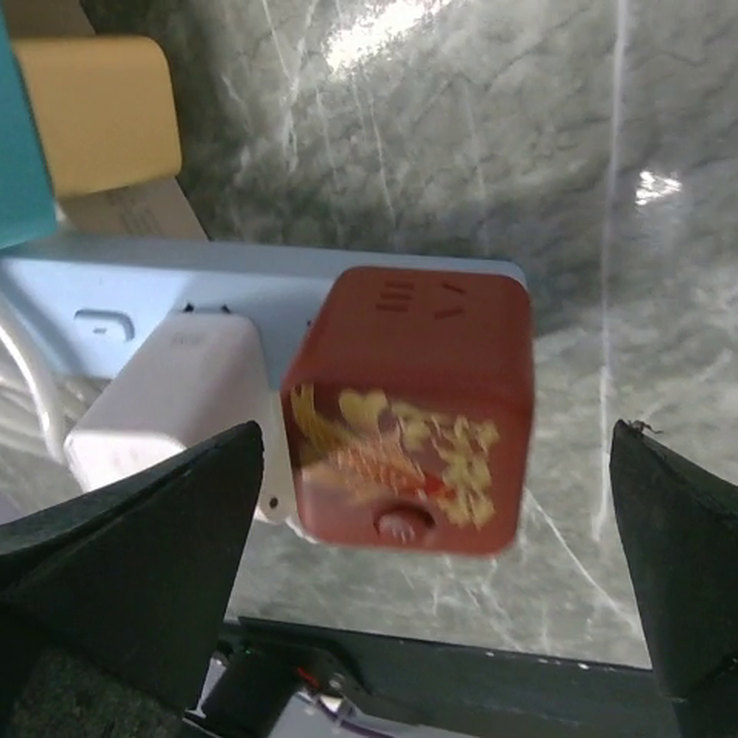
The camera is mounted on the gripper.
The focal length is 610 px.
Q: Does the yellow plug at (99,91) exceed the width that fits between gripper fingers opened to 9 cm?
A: Nope
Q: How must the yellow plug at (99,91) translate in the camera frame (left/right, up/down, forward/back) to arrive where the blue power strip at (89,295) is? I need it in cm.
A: 1.2 cm to the left; 5.7 cm down; 1.5 cm forward
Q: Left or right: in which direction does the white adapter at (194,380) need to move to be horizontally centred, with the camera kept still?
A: Right
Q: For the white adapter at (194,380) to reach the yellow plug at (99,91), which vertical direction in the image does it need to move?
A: Up
